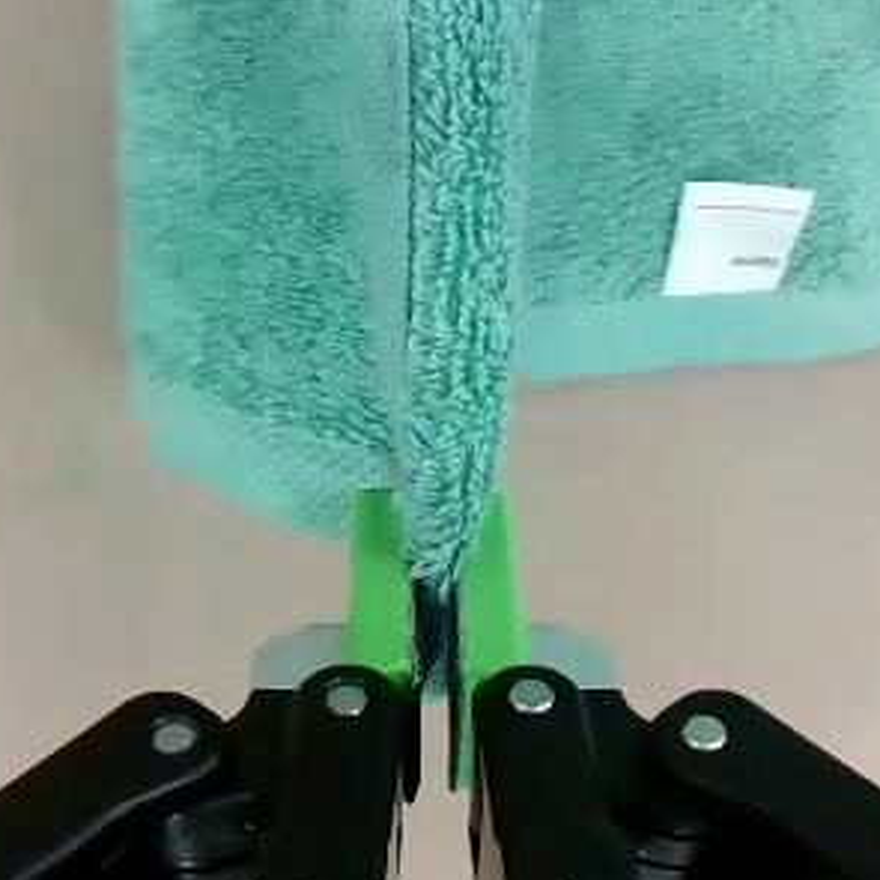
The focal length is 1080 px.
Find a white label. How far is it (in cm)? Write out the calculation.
Pixel: (744, 240)
Opposite edges: (734, 292), (742, 185)
Span in the image = √((742 - 734)² + (292 - 185)²) = 107 px
Real span ≈ 2.6 cm
Depth = focal length · real span / span in the image = 1080 · 2.6 / 107 = 26.2 cm
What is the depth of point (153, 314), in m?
0.22
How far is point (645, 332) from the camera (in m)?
0.26
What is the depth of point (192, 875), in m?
0.10
